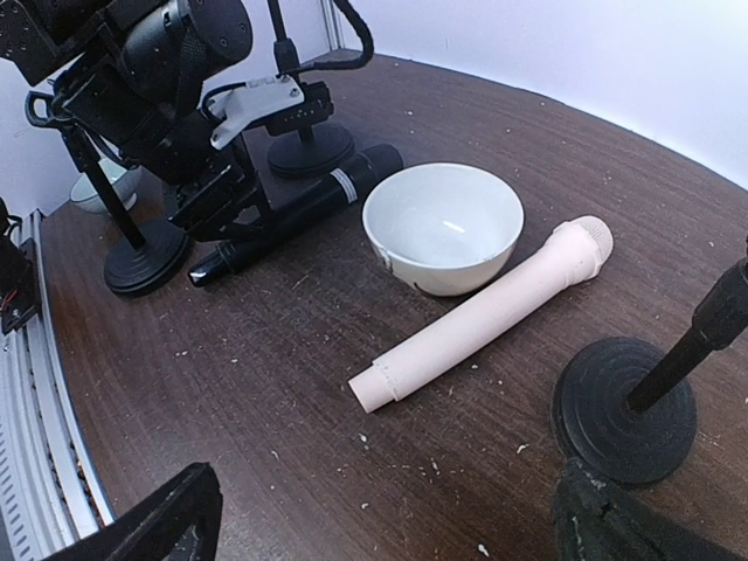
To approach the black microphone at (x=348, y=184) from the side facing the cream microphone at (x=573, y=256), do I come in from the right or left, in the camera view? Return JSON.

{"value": "right"}

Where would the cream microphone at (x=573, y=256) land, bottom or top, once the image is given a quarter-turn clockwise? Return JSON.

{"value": "bottom"}

